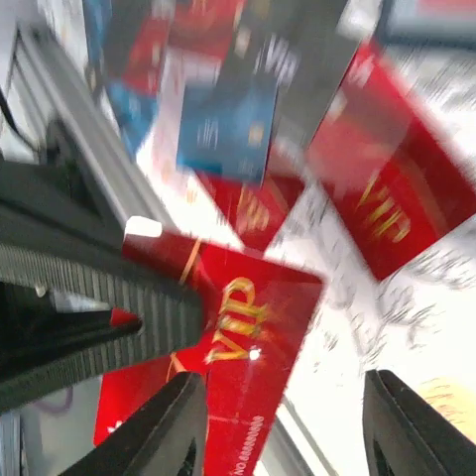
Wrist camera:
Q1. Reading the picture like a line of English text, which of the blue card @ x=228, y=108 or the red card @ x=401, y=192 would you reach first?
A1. the blue card

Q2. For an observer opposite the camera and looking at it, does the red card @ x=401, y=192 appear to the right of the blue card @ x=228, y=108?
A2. no

